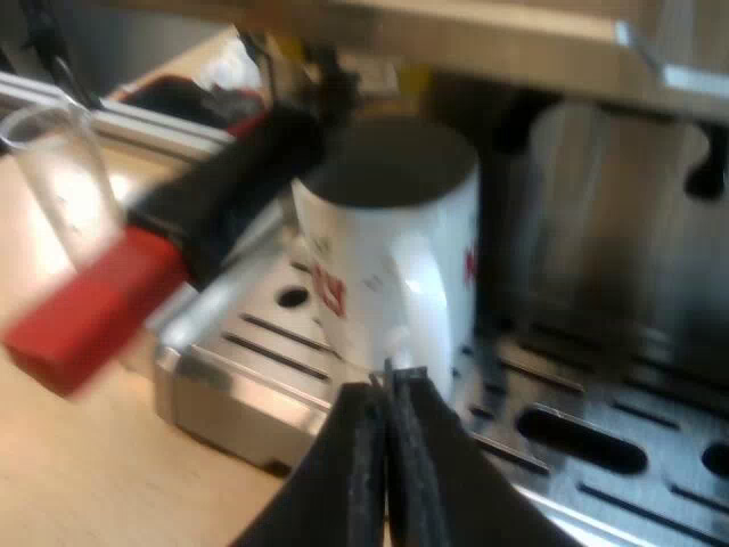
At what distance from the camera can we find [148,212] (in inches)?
8.03

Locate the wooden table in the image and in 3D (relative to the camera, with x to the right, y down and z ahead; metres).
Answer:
[80,490], at (-0.154, 0.107, 0.367)

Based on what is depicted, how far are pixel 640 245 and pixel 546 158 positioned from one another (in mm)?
58

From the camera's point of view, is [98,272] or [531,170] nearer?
[98,272]

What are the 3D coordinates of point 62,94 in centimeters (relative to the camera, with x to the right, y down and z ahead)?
(-28.5, -17.5, 64.1)

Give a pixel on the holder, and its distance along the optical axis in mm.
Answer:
[234,188], 222 mm

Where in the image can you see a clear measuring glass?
[56,170]

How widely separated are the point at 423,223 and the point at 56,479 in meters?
0.250

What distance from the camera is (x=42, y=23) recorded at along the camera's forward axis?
1.111 meters

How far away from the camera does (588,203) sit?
31.3 centimetres

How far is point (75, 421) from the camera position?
0.402 meters

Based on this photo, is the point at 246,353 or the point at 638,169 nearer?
the point at 638,169

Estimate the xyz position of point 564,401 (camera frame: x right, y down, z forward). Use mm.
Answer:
(87, 53, 320)

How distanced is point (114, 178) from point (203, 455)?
12.51 inches

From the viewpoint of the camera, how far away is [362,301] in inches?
11.45

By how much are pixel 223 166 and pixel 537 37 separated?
110 mm

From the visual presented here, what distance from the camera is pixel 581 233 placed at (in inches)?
12.79

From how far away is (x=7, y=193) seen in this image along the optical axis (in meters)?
0.596

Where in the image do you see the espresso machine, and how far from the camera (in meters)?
[615, 217], 0.311 meters

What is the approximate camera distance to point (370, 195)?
269 mm

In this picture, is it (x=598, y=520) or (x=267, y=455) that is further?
(x=267, y=455)
